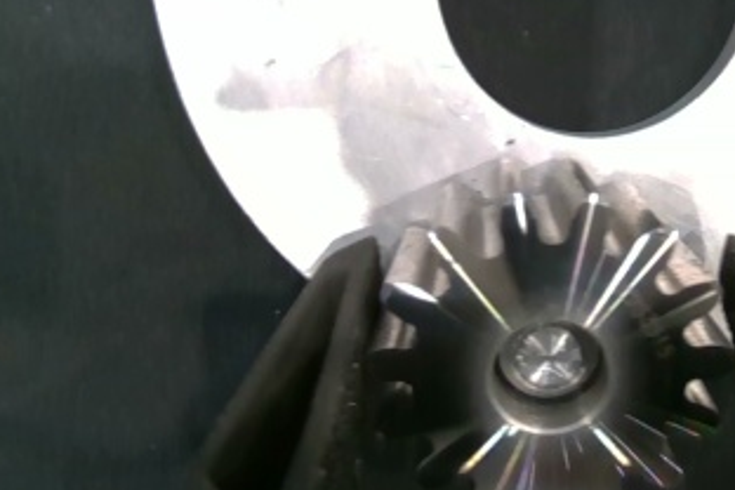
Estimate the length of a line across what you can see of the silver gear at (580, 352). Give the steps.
True span: about 4.6 cm
Opposite edges: (384, 313), (707, 377)
Span in the image = sqrt((707 - 384)^2 + (377 - 313)^2) = 329 px
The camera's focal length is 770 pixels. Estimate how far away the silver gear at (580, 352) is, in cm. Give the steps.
Distance = focal length * true span / span in the image = 770 * 4.6 / 329 = 10.8 cm
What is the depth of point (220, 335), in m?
0.14
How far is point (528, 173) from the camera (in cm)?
12.2
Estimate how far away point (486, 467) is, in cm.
10.9
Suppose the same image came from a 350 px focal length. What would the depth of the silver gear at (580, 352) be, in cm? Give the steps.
Distance = focal length * true span / span in the image = 350 * 4.6 / 329 = 4.9 cm
